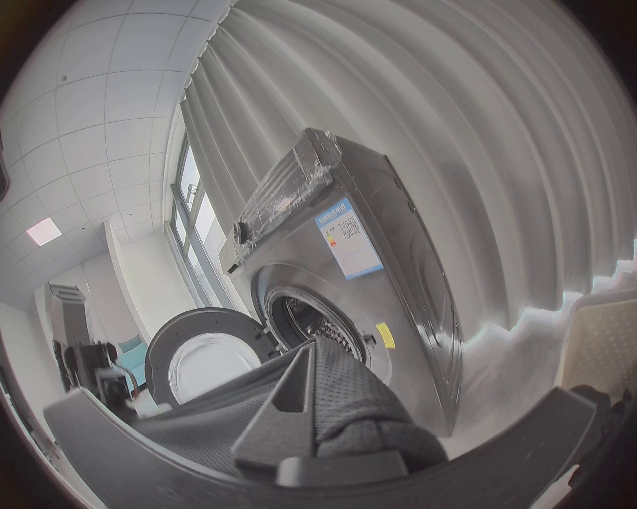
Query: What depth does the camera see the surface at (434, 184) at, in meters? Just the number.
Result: 0.506
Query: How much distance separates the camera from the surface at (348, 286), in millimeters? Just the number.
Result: 279
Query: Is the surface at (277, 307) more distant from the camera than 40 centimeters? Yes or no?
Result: yes
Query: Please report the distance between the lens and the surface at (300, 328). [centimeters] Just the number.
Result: 58.6
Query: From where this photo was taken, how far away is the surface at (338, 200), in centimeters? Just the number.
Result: 23.3
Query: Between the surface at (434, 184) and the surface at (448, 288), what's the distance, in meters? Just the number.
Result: 0.369
